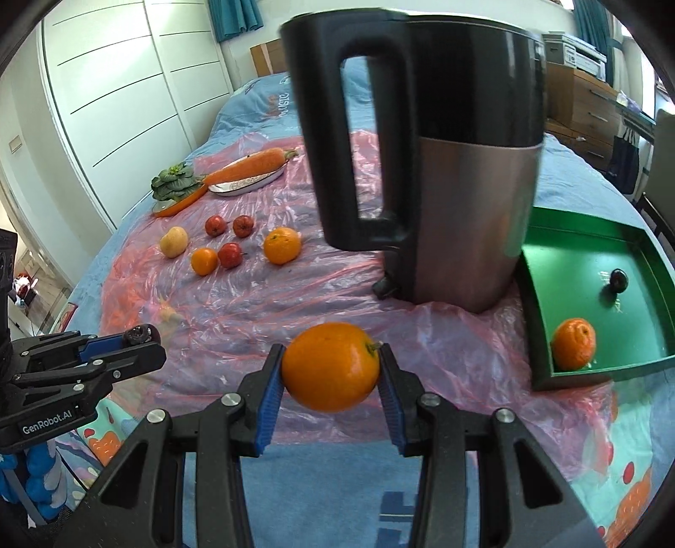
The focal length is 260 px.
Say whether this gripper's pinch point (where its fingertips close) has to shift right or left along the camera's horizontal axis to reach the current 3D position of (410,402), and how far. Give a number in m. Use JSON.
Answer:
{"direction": "right", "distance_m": 0.026}

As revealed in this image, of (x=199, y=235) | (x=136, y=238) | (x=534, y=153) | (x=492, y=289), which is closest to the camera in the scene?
(x=534, y=153)

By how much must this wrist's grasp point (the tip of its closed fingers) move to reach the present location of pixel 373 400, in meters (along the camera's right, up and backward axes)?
(0.030, -0.049, -0.043)

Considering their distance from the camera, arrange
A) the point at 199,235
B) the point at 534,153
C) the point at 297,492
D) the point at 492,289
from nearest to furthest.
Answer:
the point at 534,153 < the point at 297,492 < the point at 492,289 < the point at 199,235

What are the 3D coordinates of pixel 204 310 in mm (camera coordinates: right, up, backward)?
(-144, -32, -274)

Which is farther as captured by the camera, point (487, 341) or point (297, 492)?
point (487, 341)

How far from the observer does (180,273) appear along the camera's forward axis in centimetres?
33.2

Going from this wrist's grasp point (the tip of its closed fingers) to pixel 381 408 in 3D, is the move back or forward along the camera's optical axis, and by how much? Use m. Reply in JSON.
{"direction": "forward", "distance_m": 0.039}

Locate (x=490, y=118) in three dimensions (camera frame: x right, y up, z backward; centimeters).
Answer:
(8.6, 8.8, -9.8)

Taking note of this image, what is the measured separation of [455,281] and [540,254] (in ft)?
0.50

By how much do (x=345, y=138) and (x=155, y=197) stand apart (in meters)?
0.60

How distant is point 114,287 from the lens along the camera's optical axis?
1.100ft

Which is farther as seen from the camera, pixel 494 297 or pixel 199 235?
pixel 199 235

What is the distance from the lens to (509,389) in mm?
146

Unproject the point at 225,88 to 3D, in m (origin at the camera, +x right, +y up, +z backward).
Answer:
(-0.768, 1.426, -1.388)

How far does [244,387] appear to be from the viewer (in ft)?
0.28

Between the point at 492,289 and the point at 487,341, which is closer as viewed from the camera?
the point at 487,341

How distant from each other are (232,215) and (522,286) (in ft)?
1.39

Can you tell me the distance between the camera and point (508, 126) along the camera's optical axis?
9.7cm

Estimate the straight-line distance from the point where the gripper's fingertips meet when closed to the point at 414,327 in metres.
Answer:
0.09

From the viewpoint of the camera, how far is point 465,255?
0.17 metres

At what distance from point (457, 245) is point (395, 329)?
3.20 inches

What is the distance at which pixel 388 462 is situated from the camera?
0.14m

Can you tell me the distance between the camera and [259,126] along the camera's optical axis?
0.93 meters

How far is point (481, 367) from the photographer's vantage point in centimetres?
16.2

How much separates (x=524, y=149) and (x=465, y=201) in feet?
0.18

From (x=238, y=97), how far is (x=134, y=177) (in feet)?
2.22
